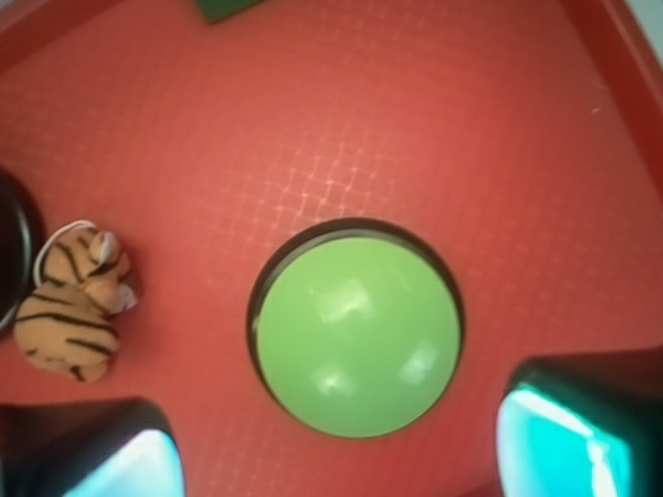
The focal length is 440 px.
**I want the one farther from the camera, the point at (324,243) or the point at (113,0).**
Farther: the point at (113,0)

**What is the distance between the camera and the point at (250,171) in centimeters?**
It's 18 cm away.

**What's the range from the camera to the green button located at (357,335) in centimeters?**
It's roughly 15 cm from the lens.

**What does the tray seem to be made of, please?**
Textured plastic

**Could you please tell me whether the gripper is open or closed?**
The gripper is open, with its two fingers well apart.

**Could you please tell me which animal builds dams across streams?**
The beaver

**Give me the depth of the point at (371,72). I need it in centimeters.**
Close to 18 cm.

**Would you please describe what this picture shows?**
A robot gripper is above a red tray holding a round green button with a dark rim, a small striped tiger toy, and partly visible black and green objects near the edges.

